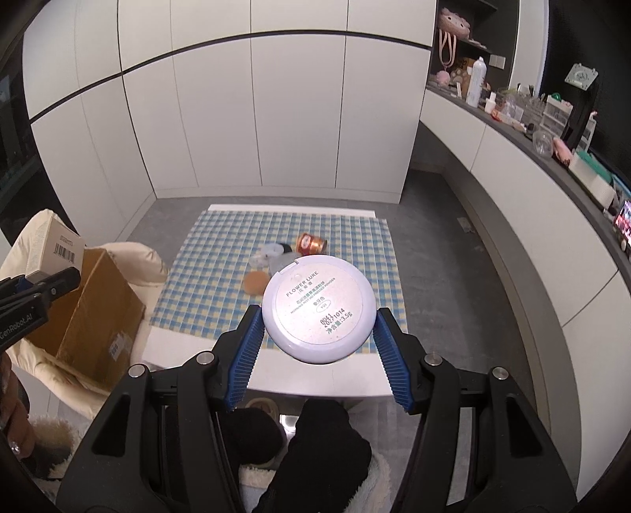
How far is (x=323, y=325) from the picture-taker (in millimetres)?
106

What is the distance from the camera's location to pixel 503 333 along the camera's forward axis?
90.3cm

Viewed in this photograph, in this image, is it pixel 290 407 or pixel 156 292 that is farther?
pixel 290 407

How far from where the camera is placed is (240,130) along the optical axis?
123.6 centimetres

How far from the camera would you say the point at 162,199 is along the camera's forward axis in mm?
1581

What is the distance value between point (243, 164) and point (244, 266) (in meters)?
1.026

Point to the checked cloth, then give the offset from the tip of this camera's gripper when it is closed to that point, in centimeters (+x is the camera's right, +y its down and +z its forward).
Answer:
[221,268], offset (-24.4, 1.3, 45.7)

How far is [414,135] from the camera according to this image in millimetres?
1211

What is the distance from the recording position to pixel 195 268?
582 mm

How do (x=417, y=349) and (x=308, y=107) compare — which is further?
(x=308, y=107)

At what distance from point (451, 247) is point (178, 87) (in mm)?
1874

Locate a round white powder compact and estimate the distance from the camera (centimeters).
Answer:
(318,307), 11.0 centimeters

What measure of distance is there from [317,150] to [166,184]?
1.128 meters

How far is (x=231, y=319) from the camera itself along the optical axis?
493mm

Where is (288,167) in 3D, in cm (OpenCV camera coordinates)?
(-17.1, -49.6, 141.9)

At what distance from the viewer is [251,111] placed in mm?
1154

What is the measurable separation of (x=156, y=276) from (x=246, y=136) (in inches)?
39.61

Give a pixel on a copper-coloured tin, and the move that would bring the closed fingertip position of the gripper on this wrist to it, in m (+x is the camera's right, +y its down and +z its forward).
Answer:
(312, 244), offset (-0.012, -0.050, 0.455)

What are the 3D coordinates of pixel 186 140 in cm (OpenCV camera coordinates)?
(-81.9, -68.4, 126.2)

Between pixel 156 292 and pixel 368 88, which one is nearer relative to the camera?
pixel 156 292
